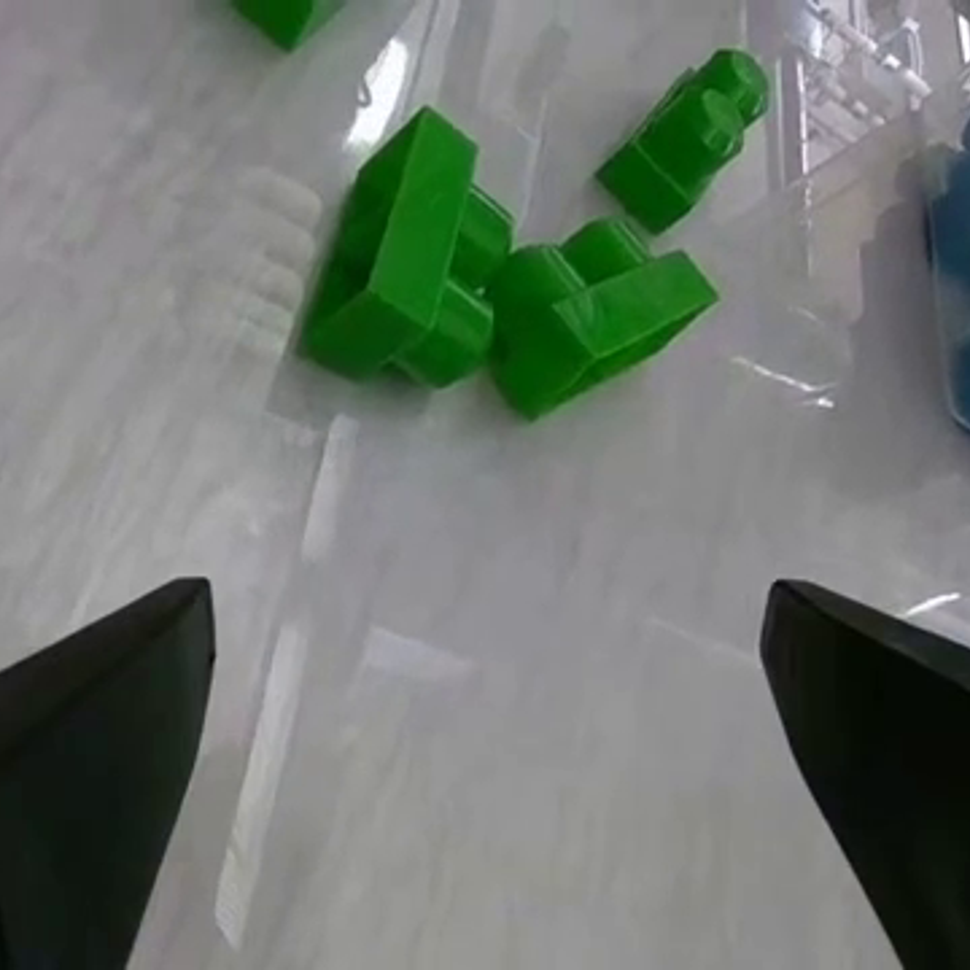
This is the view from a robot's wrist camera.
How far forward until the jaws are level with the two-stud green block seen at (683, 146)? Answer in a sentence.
Depth-wise, along the approach, the two-stud green block seen at (683, 146) lies in front of the fingers by 20.6 cm.
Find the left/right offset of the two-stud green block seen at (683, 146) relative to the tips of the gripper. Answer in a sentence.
Measured sideways from the fingers, the position of the two-stud green block seen at (683, 146) is 8.0 cm to the right.
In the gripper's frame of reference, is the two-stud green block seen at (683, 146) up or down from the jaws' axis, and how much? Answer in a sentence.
Looking through the wrist camera, the vertical separation between the gripper's forward line and the two-stud green block seen at (683, 146) is 6.0 cm up.
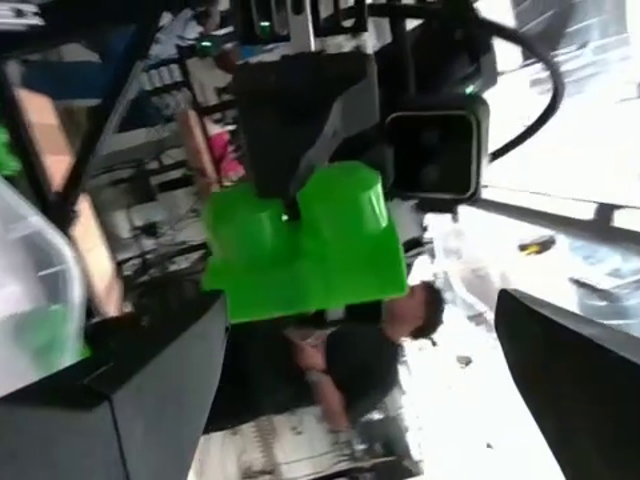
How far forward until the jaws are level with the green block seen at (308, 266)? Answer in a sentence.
Depth-wise, along the approach, the green block seen at (308, 266) lies in front of the fingers by 2.7 cm.
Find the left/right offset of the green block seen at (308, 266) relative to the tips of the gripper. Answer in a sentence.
Measured sideways from the fingers, the position of the green block seen at (308, 266) is 1.1 cm to the left.
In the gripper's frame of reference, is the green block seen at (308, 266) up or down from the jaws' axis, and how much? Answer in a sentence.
Looking through the wrist camera, the vertical separation between the gripper's forward line and the green block seen at (308, 266) is 0.2 cm up.
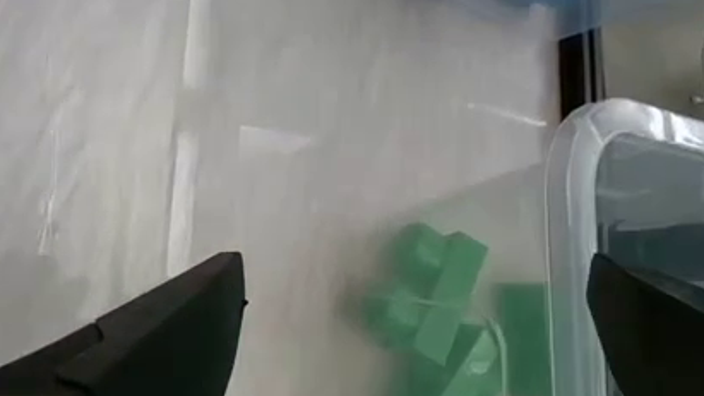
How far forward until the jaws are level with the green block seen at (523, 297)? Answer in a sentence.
Depth-wise, along the approach, the green block seen at (523, 297) lies in front of the fingers by 19.9 cm.
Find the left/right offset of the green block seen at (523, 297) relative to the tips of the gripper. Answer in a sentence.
Measured sideways from the fingers, the position of the green block seen at (523, 297) is 9.0 cm to the right.
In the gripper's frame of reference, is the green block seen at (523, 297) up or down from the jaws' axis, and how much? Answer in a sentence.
Looking through the wrist camera, the vertical separation between the gripper's forward line and the green block seen at (523, 297) is 12.1 cm down.
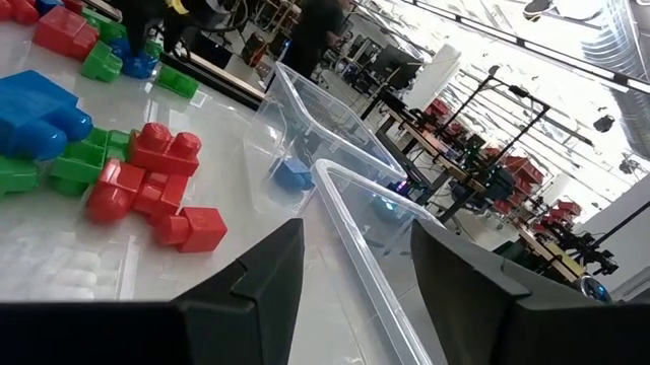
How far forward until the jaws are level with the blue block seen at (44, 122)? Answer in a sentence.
Depth-wise, along the approach, the blue block seen at (44, 122) lies in front of the fingers by 14.6 cm.
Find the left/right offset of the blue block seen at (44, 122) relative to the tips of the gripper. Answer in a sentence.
Measured sideways from the fingers, the position of the blue block seen at (44, 122) is 21.8 cm to the left.
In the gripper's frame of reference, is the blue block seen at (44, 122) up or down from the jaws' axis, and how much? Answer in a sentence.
Looking through the wrist camera, the vertical separation between the gripper's forward line and the blue block seen at (44, 122) is 1.3 cm up.
